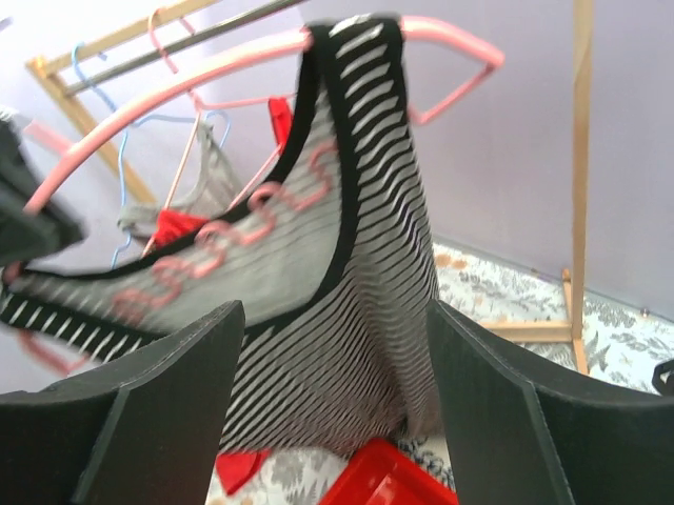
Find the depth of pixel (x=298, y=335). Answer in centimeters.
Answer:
31.8 cm.
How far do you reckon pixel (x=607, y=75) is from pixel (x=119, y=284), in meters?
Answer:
0.564 m.
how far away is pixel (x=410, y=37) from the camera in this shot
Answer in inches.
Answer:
8.2 in.
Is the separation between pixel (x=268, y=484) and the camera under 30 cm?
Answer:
No.
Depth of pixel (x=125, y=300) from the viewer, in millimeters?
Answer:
299 mm.
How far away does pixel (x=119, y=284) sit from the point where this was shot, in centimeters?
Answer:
29.6 cm.
